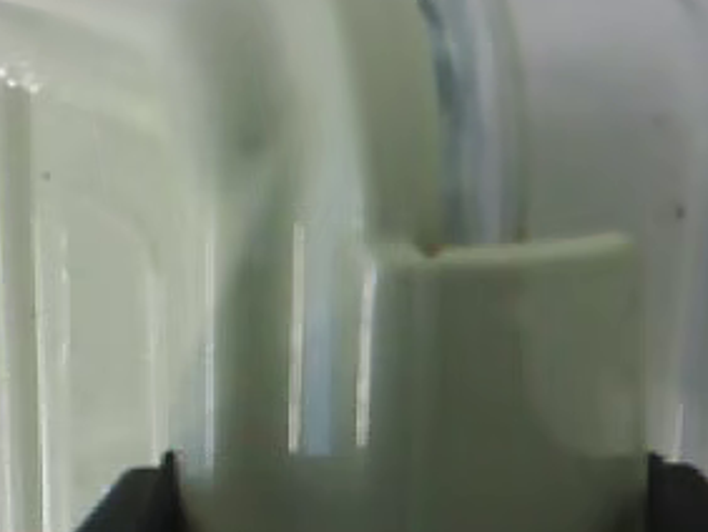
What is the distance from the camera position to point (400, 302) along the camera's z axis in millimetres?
88

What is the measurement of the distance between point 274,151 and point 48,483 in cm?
7.7

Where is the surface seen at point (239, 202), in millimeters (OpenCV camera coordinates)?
(-9, -5, 98)

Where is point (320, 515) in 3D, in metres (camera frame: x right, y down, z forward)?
(-0.003, 0.019, 0.096)

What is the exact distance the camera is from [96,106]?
12.6 centimetres

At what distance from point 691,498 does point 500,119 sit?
1.45 inches

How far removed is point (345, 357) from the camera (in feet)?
0.30

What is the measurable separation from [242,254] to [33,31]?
2.14 inches

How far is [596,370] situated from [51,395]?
0.08 metres

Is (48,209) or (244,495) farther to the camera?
(48,209)

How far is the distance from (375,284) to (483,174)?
0.01 metres

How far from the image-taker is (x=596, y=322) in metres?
0.10

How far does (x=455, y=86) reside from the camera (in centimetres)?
9.3

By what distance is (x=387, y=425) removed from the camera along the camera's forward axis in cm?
9.1

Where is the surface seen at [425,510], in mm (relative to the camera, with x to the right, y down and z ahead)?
(5, 18, 92)

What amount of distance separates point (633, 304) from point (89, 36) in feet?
0.20

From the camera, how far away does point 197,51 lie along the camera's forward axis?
10.1 cm

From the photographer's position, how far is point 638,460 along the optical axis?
4.04 inches

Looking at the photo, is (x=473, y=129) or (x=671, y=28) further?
(x=671, y=28)

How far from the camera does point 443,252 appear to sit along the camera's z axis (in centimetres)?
8.9

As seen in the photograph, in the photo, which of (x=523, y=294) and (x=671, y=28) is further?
(x=671, y=28)
